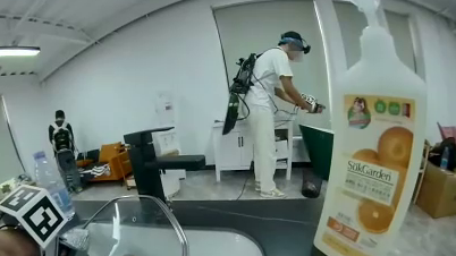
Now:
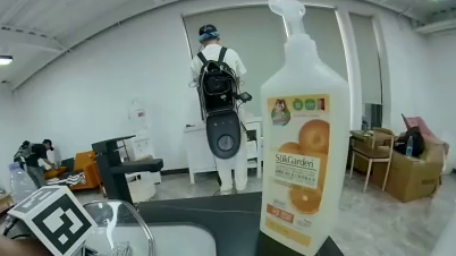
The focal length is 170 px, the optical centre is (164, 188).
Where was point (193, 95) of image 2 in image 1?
[223, 90]
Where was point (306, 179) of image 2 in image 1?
[380, 194]
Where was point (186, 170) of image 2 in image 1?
[212, 167]
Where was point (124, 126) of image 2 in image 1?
[153, 119]
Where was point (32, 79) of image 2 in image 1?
[60, 71]
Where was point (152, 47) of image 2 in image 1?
[181, 39]
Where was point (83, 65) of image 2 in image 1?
[111, 57]
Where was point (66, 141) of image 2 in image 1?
[93, 132]
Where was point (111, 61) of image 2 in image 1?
[140, 54]
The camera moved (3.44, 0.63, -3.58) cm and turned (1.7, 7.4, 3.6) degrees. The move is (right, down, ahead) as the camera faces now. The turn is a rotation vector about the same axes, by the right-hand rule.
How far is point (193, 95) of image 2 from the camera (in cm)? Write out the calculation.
In image 1: (223, 90)
Lens distortion: too large to triangulate
Depth ≈ 239.9 cm
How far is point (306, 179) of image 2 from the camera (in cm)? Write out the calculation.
In image 1: (380, 194)
Lens distortion: too large to triangulate
Depth ≈ 15.6 cm
